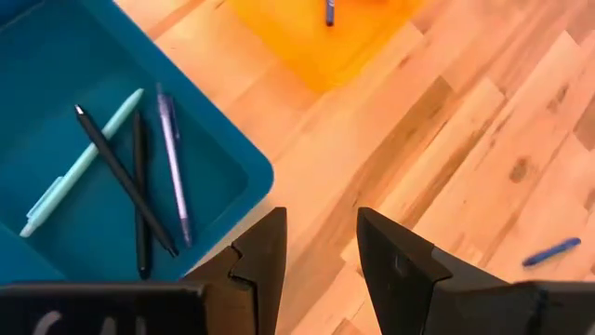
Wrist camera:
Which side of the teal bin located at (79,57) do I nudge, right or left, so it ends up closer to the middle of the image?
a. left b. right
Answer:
a
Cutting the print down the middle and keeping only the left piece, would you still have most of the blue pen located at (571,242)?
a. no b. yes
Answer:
a
